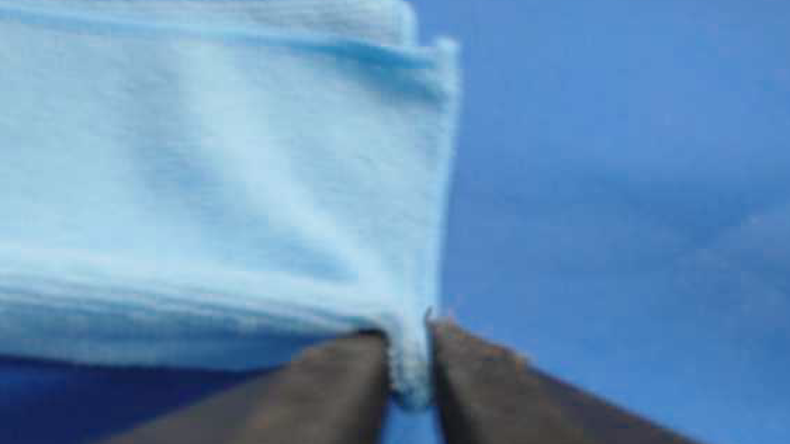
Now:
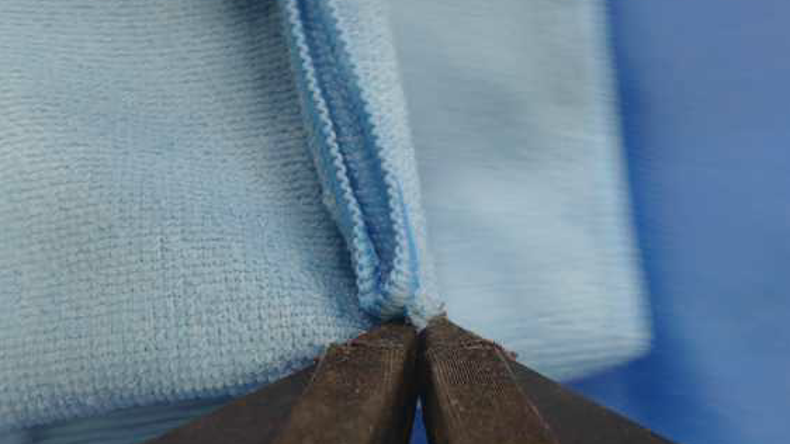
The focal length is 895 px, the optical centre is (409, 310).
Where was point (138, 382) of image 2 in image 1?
out of view
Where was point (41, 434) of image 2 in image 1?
out of view
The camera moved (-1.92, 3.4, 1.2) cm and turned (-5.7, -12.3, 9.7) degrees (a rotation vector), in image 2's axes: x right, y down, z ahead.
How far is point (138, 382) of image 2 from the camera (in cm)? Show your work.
In image 1: out of view, so can't triangulate
Depth ≈ 15.9 cm
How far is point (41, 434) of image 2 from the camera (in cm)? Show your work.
In image 1: out of view, so can't triangulate
Depth ≈ 18.1 cm
